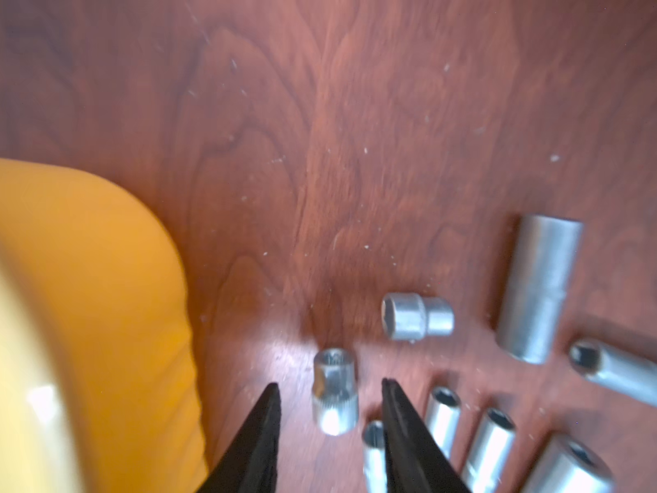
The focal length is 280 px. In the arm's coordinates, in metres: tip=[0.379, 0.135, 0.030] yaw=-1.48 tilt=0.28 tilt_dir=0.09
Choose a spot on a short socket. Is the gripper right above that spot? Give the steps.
Short socket: pixel (334, 397)
Going straight down, the gripper lands at: (338, 390)
Error right in the image ≈ -0.001 m
Error up in the image ≈ -0.003 m
Image right, in the arm's axes = (cos(yaw), sin(yaw)) = (cos(-1.48), sin(-1.48)) = (0.091, -0.996)
Image up, in the arm's axes = (-sin(yaw), cos(yaw)) = (0.996, 0.091)
Move = error right * image right + error up * image up = -0.001 * (0.091, -0.996) + (-0.003) * (0.996, 0.091) = (-0.003, 0.001) m
Target = tip + move = (0.379, 0.135) + (-0.003, 0.001) = (0.376, 0.136) m
Distance to move = sqrt((-0.003)^2 + 0.001^2) = 0.003 m
Lined up (within 0.02 m)? 0.003 < 0.02, so yes
